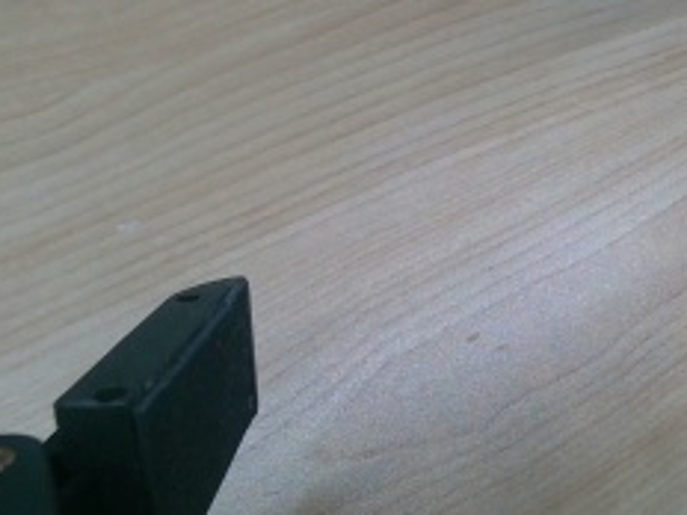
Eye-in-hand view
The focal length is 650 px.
The picture puts pixel x=69, y=184 at a depth of 17.2 centimeters.
Between pixel x=226, y=380 and pixel x=42, y=179, the nearer to the camera turns out to be pixel x=226, y=380.
Measured from the camera, pixel x=315, y=184 is 16.7 centimeters away.
From where the picture was taken, pixel x=288, y=113 is about 18.4 centimeters away.
Between pixel x=309, y=264 and pixel x=371, y=54, the lens is nearest to pixel x=309, y=264.
